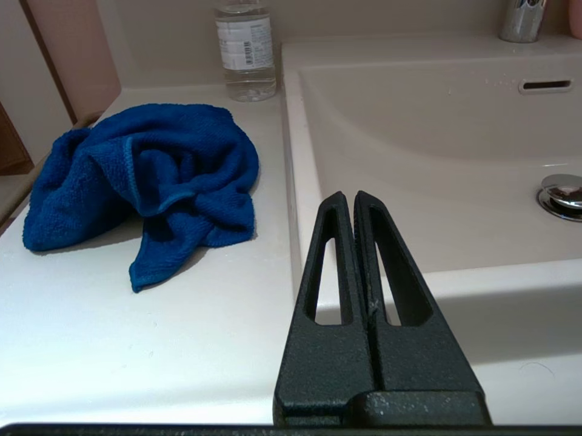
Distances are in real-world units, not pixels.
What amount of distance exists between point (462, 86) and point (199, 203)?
0.344 metres

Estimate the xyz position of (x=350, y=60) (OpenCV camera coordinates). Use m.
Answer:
(0.068, -0.179, 0.445)

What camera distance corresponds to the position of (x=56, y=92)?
0.532m

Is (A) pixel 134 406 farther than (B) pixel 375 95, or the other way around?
(B) pixel 375 95

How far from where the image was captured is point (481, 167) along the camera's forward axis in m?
0.468

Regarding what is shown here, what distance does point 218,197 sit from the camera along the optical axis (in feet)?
0.918

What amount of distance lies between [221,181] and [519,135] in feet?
1.235

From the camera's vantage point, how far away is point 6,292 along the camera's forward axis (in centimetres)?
24.8

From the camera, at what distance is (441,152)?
468mm

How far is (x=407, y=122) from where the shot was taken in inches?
17.88

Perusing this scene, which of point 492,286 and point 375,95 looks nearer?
point 492,286

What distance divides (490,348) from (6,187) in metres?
0.662

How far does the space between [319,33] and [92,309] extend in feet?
1.440

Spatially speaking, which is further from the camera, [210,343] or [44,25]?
[44,25]

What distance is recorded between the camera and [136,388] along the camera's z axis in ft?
0.632

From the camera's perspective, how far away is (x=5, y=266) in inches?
10.53

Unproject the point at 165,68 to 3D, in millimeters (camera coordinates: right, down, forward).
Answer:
(-162, -194, 523)
